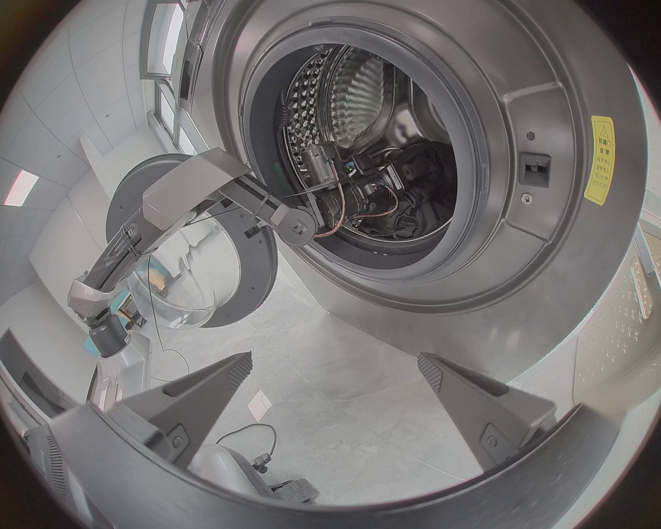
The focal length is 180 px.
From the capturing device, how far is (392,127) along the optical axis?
1.056ft

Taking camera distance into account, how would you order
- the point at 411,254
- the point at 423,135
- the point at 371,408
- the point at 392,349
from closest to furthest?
the point at 411,254 → the point at 423,135 → the point at 371,408 → the point at 392,349

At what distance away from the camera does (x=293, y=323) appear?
0.698 m

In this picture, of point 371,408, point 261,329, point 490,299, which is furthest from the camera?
point 261,329

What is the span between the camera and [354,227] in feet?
1.187

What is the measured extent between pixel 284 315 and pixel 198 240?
534 mm

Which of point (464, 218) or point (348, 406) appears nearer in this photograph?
point (464, 218)

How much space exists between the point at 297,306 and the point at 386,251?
577mm

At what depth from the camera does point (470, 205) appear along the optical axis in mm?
113

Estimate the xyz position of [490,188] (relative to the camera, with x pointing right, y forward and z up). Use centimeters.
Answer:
(11.3, 9.5, 5.4)

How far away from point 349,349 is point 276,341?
0.311 m

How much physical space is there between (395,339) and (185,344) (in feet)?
4.171

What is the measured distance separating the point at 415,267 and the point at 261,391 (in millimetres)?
640

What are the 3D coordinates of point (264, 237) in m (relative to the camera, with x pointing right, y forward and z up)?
(-0.137, 0.350, 0.053)

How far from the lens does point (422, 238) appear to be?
25.3 centimetres

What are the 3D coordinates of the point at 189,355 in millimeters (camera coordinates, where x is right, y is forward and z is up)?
(-848, 814, -547)

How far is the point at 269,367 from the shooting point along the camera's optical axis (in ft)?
1.908

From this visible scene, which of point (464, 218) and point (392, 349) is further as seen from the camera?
point (392, 349)

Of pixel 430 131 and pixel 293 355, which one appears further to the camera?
pixel 293 355

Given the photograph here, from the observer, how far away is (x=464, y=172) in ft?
0.328

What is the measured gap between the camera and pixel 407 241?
0.277 m

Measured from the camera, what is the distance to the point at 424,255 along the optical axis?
0.219 meters

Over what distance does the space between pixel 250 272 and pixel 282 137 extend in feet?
0.924
